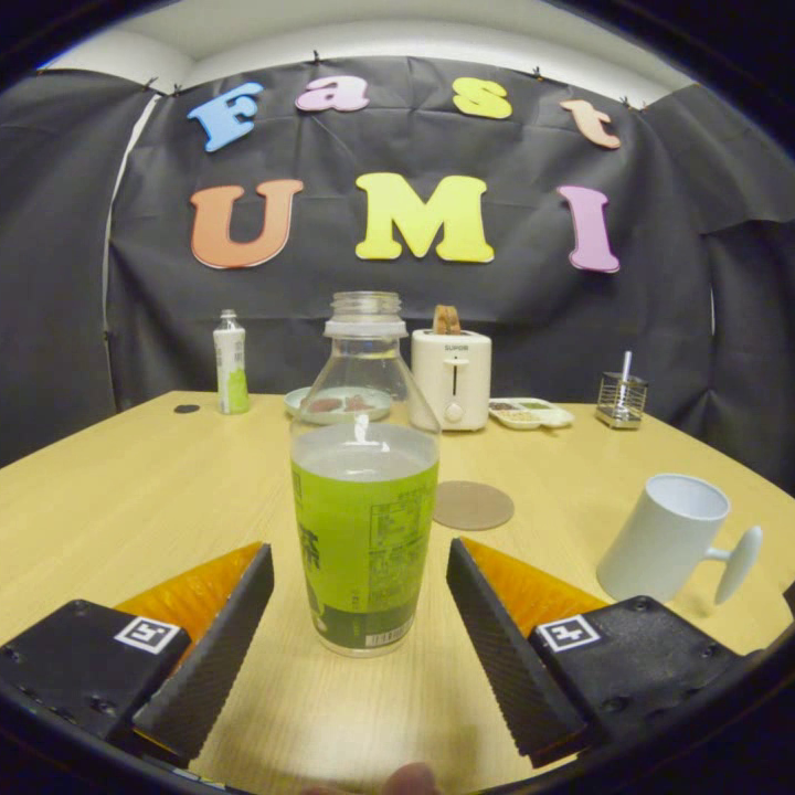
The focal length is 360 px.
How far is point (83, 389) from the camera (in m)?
0.719
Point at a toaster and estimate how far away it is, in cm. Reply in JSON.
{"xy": [449, 354], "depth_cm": 50.1}
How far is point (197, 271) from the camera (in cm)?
76.4
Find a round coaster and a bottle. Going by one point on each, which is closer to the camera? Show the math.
Round coaster: at (469, 504), depth ≈ 31.9 cm
Bottle: at (367, 428), depth ≈ 12.1 cm
Comparison: 12.1 < 31.9
Closer to the camera: bottle
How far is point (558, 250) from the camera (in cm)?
69.8
